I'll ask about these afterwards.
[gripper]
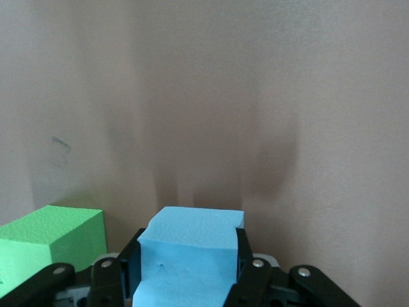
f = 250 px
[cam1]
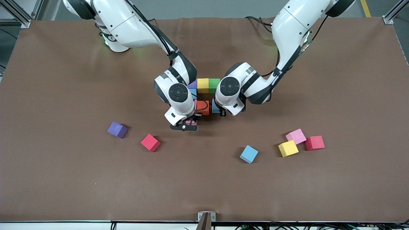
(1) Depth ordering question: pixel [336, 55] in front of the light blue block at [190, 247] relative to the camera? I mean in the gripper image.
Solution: No.
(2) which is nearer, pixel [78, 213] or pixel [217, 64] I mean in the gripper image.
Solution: pixel [217, 64]
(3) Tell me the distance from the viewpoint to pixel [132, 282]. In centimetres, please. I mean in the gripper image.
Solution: 12.6
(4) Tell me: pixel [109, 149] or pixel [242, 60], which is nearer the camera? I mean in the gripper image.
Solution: pixel [242, 60]
